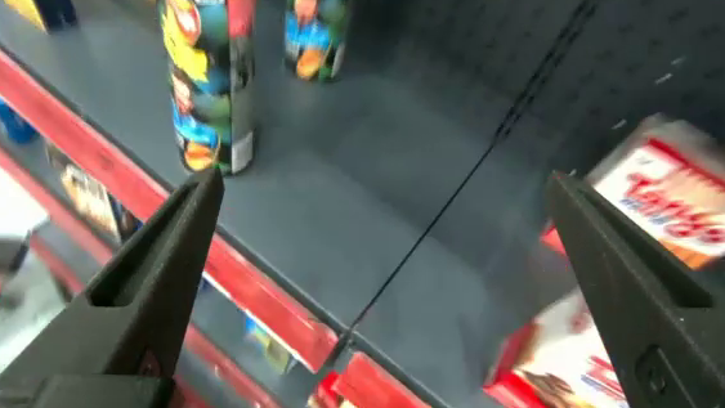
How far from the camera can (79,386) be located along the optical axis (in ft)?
0.205

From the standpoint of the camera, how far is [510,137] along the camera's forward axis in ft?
1.497

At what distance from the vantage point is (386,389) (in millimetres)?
303

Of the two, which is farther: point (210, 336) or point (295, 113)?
point (210, 336)

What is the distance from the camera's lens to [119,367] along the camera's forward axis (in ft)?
0.227

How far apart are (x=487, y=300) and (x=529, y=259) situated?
0.212 feet

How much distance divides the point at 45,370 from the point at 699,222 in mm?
372

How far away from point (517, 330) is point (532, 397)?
71 mm

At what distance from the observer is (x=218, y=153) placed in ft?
1.091

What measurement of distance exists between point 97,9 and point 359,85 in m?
0.301

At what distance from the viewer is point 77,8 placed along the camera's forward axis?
0.451 metres

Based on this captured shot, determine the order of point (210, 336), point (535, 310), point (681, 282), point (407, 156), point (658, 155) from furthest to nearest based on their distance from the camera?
1. point (210, 336)
2. point (407, 156)
3. point (535, 310)
4. point (658, 155)
5. point (681, 282)

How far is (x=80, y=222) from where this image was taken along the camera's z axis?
0.739 meters

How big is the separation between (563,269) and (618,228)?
31.6 cm

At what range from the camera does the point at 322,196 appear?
0.377 meters

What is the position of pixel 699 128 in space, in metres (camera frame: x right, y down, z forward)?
(0.277, -0.063, 0.350)

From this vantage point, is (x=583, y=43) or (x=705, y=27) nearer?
(x=705, y=27)

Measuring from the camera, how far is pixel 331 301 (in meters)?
0.324

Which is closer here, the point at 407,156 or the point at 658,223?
the point at 658,223

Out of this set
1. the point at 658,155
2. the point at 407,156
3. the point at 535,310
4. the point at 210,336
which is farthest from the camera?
the point at 210,336

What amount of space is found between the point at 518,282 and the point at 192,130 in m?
0.292

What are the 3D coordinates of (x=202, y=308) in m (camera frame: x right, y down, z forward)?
(-0.257, 0.167, 0.683)

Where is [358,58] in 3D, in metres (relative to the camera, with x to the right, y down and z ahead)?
(-0.005, -0.171, 0.493)
